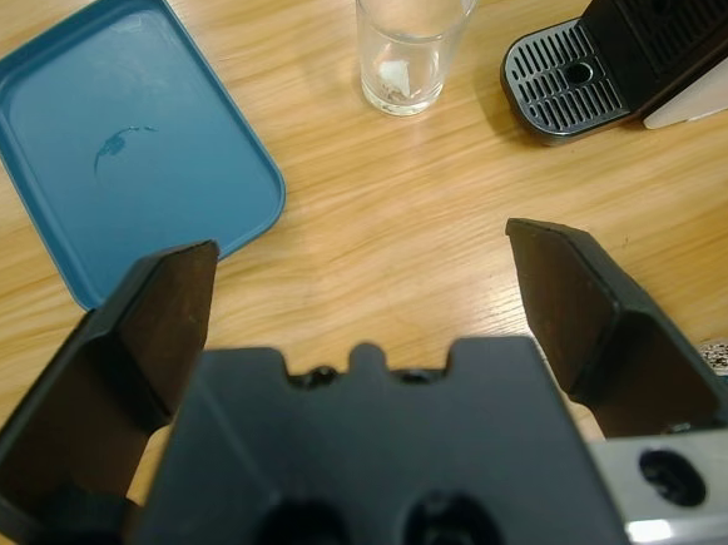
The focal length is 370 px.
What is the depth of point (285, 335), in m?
0.267
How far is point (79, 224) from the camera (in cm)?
27.8
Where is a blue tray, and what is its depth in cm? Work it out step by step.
Pixel: (125, 150)
Edges: (27, 210), (225, 89)
Size in pixels = sqrt((225 - 27)**2 + (210 - 89)**2) = 232 px
Actual size ~ 17.3 cm
Depth = focal length * actual size / size in pixels = 370 * 17.3 / 232 = 27.6 cm
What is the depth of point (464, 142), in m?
0.288
